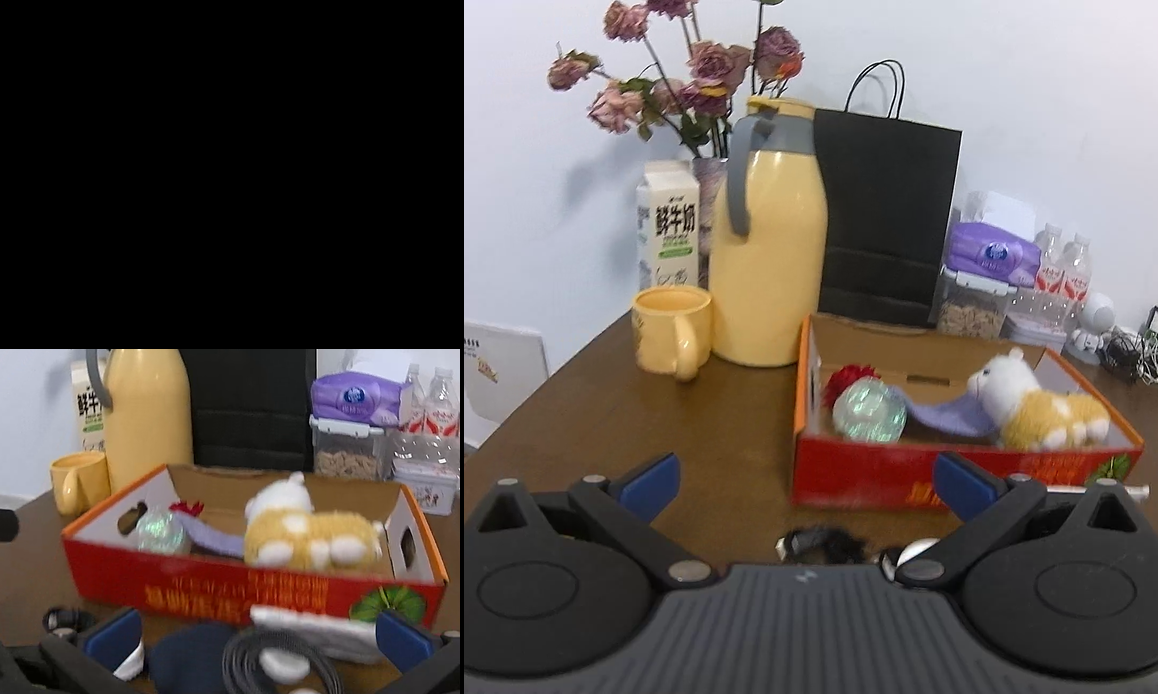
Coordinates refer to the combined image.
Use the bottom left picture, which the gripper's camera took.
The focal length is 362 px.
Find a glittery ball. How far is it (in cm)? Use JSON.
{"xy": [161, 531], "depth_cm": 34.8}
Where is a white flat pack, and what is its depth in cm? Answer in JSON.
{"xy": [317, 629], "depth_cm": 22.1}
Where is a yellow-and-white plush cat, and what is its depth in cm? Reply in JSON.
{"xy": [307, 537], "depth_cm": 25.8}
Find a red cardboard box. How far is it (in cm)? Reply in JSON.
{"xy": [209, 588], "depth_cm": 27.6}
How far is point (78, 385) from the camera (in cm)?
54.8
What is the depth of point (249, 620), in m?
0.28
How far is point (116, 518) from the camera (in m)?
0.38
